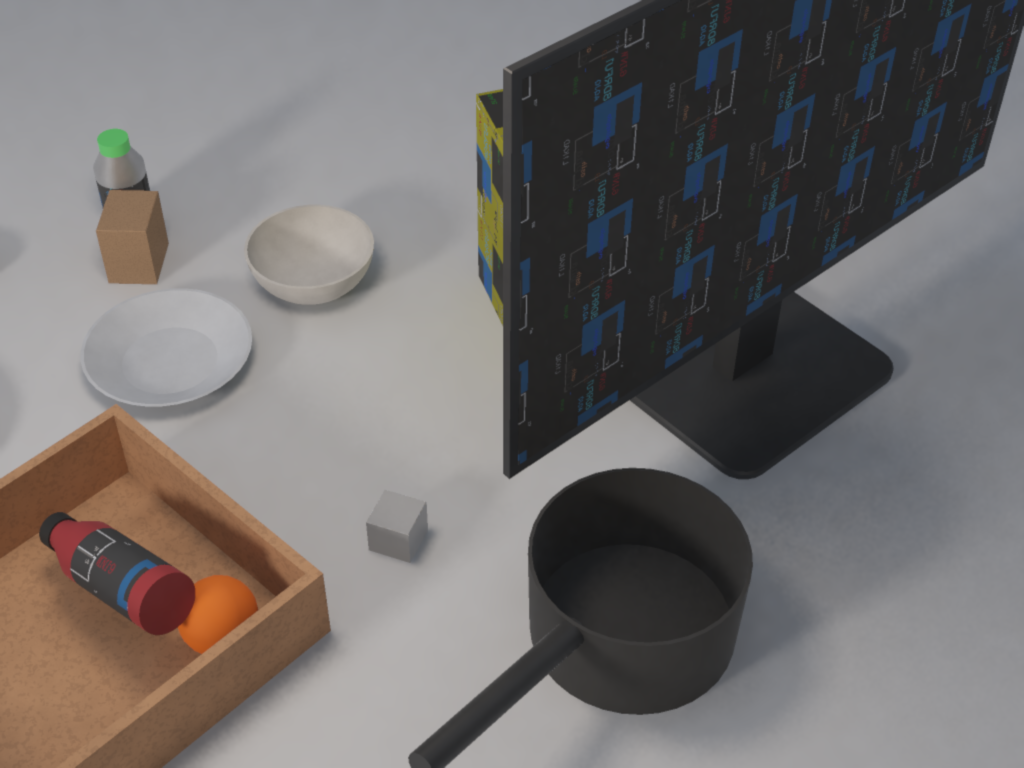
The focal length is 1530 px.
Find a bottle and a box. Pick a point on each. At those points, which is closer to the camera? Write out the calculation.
Bottle: pixel (120, 572), depth: about 114.1 cm
Box: pixel (132, 237), depth: about 146.1 cm
Compare the depths: 114.1 < 146.1
Closer to the camera: bottle
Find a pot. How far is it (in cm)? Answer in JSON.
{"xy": [622, 587], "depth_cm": 124.4}
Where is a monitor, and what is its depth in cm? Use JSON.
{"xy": [723, 207], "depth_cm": 119.6}
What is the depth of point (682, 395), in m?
1.388
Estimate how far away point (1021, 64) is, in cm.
178.0
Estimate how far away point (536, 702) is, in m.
1.172
